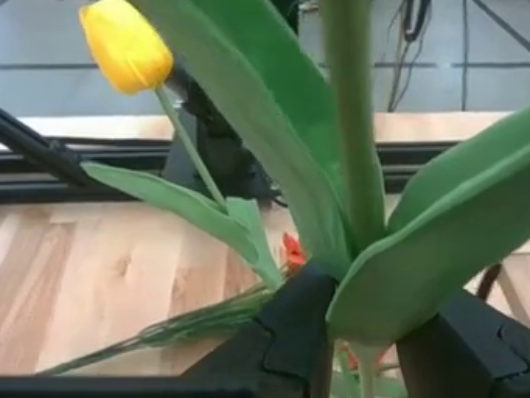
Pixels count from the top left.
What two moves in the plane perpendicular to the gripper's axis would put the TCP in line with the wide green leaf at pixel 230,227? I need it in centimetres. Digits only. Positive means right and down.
[-5.3, 5.3]
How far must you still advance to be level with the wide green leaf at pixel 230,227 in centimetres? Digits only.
13.5
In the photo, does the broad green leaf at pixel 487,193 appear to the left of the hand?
no
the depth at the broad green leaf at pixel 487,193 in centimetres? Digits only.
7.0
